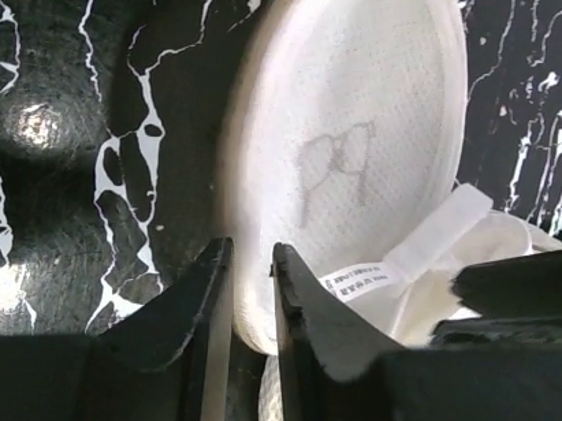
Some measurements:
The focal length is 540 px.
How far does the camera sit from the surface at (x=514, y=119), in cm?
34 centimeters.
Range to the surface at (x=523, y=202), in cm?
36 centimeters.
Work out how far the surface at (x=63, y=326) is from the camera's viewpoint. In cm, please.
19 centimeters.
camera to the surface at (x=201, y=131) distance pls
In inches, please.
8 inches.
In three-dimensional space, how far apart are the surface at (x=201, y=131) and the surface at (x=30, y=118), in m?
0.06 meters.
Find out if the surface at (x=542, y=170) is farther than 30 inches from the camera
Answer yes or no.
No.
